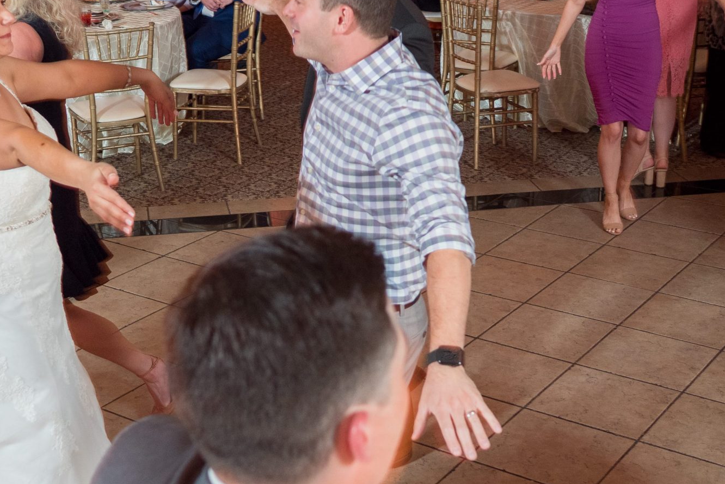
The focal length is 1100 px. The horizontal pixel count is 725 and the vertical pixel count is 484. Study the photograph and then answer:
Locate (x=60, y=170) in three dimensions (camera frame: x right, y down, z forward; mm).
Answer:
(-575, -136, 2070)

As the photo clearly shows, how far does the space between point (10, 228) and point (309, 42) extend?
84cm

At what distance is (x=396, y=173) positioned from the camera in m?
2.18

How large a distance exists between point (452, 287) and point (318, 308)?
1.04m

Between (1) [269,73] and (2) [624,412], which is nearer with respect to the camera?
(2) [624,412]

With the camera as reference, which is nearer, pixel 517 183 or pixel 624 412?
pixel 624 412

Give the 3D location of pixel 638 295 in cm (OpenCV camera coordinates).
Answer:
(110, 21, 447)

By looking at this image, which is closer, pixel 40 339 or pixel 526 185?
pixel 40 339

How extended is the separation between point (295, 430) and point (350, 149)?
54.3 inches

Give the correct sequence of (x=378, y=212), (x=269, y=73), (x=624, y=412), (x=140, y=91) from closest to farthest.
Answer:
(x=378, y=212) < (x=624, y=412) < (x=140, y=91) < (x=269, y=73)

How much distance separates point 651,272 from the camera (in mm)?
4699

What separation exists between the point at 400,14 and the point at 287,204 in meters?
2.51

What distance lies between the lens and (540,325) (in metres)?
4.20

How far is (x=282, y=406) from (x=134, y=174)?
5344 millimetres

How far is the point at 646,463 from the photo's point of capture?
328cm

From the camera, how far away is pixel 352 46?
2238mm

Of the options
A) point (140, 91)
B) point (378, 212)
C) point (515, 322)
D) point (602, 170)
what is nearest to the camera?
point (378, 212)

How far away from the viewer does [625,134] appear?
6.70 metres

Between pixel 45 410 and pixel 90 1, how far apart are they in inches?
181

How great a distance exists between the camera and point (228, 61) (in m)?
7.43

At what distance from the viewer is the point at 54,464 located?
2595 millimetres

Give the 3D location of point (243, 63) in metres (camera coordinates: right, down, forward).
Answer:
(-0.84, -1.26, 7.79)

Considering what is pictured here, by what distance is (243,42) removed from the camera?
255 inches
